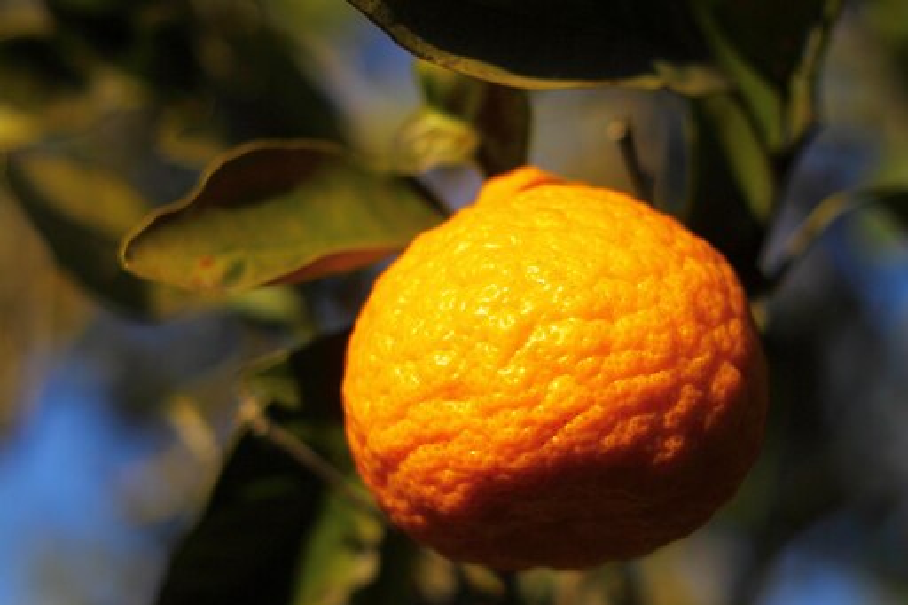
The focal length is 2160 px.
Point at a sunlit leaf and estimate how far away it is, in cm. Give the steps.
Pixel: (279, 220)
Edges: (123, 249), (428, 196)
Apparent span = sqrt((428 - 123)^2 + (249 - 196)^2) = 310 px
Real span ≈ 5.3 cm
Distance from the camera = focal length * real span / apparent span = 2160 * 5.3 / 310 = 36.9 cm
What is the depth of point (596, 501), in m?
0.337
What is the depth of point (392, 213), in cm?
37.7
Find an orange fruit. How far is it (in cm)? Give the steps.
Pixel: (555, 380)
Edges: (346, 412), (758, 348)
Apparent span = sqrt((758 - 346)^2 + (412 - 348)^2) = 417 px
Real span ≈ 6.5 cm
Distance from the camera = focal length * real span / apparent span = 2160 * 6.5 / 417 = 33.7 cm
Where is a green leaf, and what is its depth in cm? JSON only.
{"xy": [275, 520], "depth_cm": 40.5}
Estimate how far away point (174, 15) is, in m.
0.515
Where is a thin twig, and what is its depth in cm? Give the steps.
Pixel: (305, 456)
Edges: (243, 407), (376, 511)
Apparent span = sqrt((376 - 243)^2 + (511 - 407)^2) = 169 px
Real span ≈ 3.1 cm
Distance from the camera = focal length * real span / apparent span = 2160 * 3.1 / 169 = 39.6 cm
